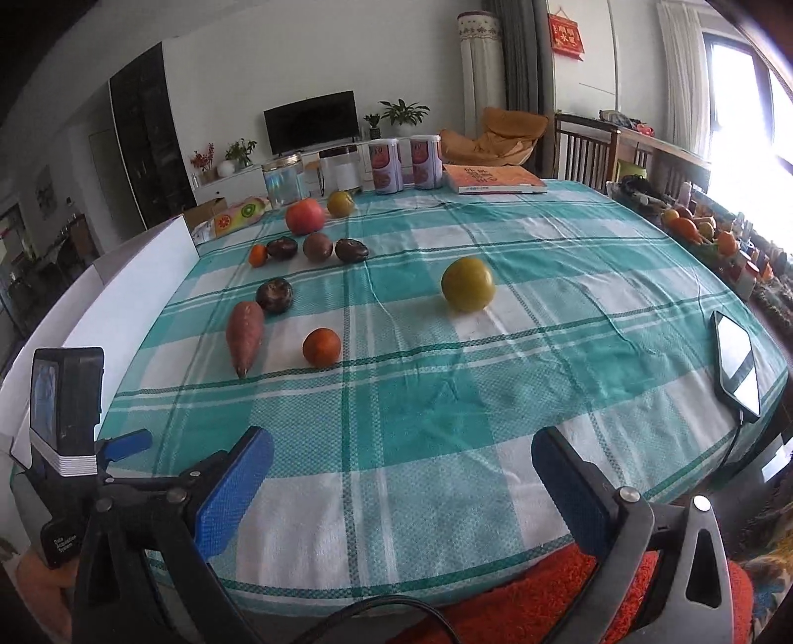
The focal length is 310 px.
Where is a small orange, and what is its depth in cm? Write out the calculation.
Location: (323, 345)
Endpoints: (311, 331), (332, 363)
Size in the image = sqrt((332 - 311)^2 + (363 - 331)^2) = 38 px
True size: about 3.1 cm
Depth = focal length * true size / size in the image = 310 * 3.1 / 38 = 25.3 cm
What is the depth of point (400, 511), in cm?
15.9
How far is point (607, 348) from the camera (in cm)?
23.1
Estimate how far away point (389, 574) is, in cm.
13.2
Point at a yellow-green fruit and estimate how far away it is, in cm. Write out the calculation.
Location: (466, 285)
Endpoints: (457, 259), (478, 310)
Size in the image = sqrt((478 - 457)^2 + (310 - 259)^2) = 55 px
True size: about 5.0 cm
Depth = focal length * true size / size in the image = 310 * 5.0 / 55 = 28.2 cm
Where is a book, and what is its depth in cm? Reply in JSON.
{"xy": [466, 180], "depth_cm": 55.6}
